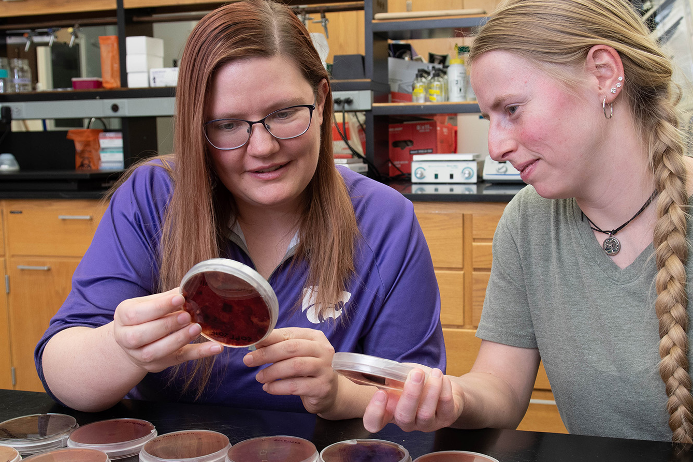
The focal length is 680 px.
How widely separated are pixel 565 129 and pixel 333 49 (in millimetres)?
4675

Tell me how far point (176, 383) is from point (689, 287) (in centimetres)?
85

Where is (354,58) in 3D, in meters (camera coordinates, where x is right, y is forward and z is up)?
(0.04, 3.08, 0.78)

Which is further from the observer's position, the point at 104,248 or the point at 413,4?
the point at 413,4

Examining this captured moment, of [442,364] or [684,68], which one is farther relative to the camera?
[684,68]

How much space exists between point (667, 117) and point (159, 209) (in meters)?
0.88

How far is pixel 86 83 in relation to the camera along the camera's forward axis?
3493mm

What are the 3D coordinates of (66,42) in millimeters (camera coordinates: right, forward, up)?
(-1721, 4234, 1158)

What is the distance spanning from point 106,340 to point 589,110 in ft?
2.55

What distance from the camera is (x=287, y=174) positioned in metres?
1.14

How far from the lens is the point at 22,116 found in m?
3.49

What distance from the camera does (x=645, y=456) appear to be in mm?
784

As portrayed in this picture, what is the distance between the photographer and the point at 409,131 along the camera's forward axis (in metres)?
3.34

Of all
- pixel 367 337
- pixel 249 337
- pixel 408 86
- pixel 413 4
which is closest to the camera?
pixel 249 337

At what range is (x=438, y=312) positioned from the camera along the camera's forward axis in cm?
124

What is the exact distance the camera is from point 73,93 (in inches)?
133

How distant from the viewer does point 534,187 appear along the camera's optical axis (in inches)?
41.7

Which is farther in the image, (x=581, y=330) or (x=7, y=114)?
(x=7, y=114)

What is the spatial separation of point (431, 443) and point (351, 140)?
121 inches

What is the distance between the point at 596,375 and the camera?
3.43 ft

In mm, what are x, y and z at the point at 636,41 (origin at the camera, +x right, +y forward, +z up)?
(444, 1027, 291)

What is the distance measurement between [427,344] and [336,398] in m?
0.28

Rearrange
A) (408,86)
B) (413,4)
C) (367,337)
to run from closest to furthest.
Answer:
(367,337)
(408,86)
(413,4)
